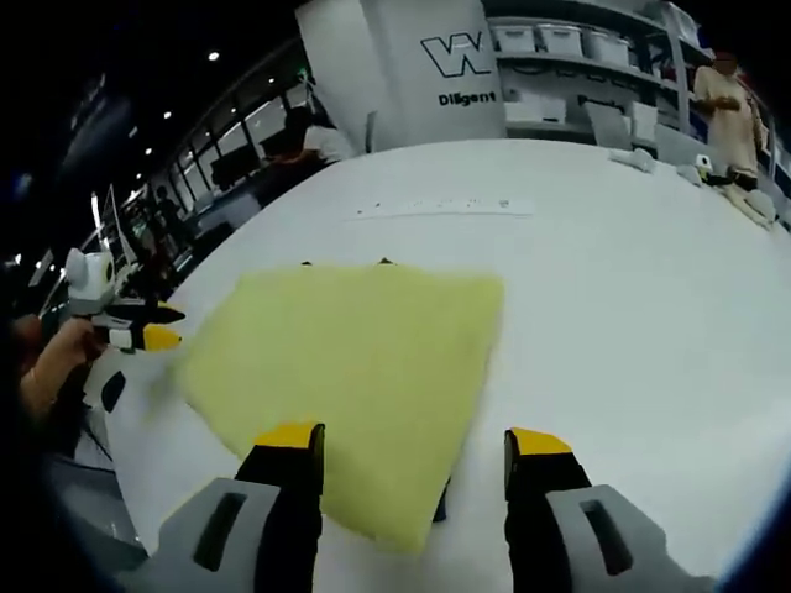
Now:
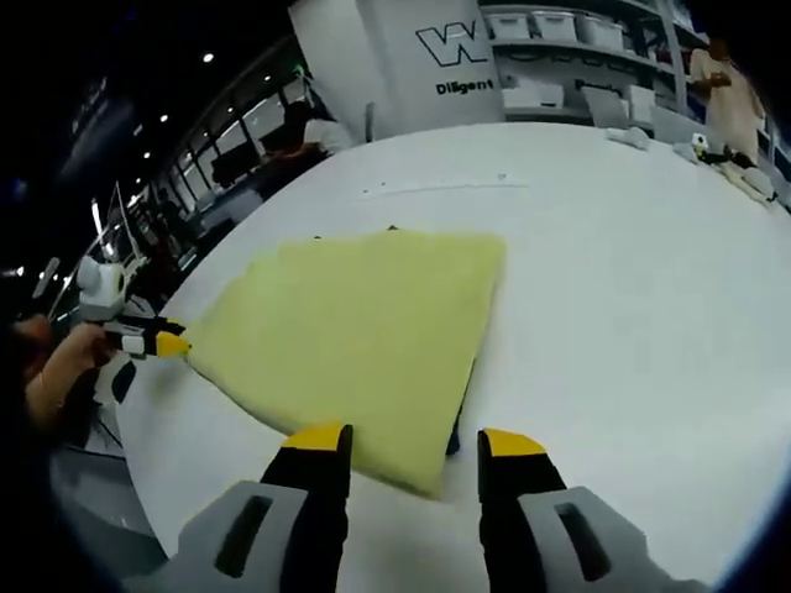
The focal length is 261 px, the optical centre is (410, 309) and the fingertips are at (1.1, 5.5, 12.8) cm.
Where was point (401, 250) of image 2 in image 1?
[394, 285]
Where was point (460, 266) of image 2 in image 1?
[455, 311]
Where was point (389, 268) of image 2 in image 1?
[380, 309]
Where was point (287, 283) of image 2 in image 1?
[274, 313]
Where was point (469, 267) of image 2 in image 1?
[465, 309]
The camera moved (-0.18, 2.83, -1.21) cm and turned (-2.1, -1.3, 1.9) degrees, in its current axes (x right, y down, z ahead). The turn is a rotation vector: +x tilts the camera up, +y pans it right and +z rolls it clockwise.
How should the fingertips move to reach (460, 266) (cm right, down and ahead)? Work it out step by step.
Same point in image 1: (455, 311)
Lens distortion: small
With the camera's turn undone = (455, 311) rotated by (2.1, 1.3, -1.9) degrees = (461, 300)
Disparity in y = 300 - 266 = 34 px
Pixels from centre = 300 - 309 = -9 px
Depth = (focal length * move down - pixels from centre * move ahead) / disparity = (261 * 2.83 - (-9) * (-1.21)) / 34 = (738.63 - 10.89) / 34 = 727.74 / 34 = 21.4 cm
Right of the camera = (x - centre x) * depth / focal length = (460 - 410) * 21.4 / 261 = 4.1 cm
Down from the camera = (y - centre y) * depth / focal length = (266 - 309) * 21.4 / 261 = -3.5 cm
Offset = (right, down, depth) - fingertips = (4.1, -3.5, 21.4) - (1.1, 5.5, 12.8) = (3.0, -9.0, 8.6) cm
Would the fingertips close on that exact spot? no
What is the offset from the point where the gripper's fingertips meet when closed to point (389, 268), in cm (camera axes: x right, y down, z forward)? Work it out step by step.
Same point in image 1: (380, 309)
Lens distortion: small
With the camera's turn undone = (380, 309) rotated by (2.1, 1.3, -1.9) degrees = (386, 300)
Disparity in y = 300 - 268 = 32 px
Pixels from centre = 300 - 309 = -9 px
Depth = (focal length * move down - pixels from centre * move ahead) / disparity = (261 * 2.83 - (-9) * (-1.21)) / 32 = (738.63 - 10.89) / 32 = 727.74 / 32 = 22.7 cm
Right of the camera = (x - centre x) * depth / focal length = (389 - 410) * 22.7 / 261 = -1.8 cm
Down from the camera = (y - centre y) * depth / focal length = (268 - 309) * 22.7 / 261 = -3.6 cm
Offset = (right, down, depth) - fingertips = (-1.8, -3.6, 22.7) - (1.1, 5.5, 12.8) = (-2.9, -9.1, 9.9) cm
Would the fingertips close on that exact spot? no
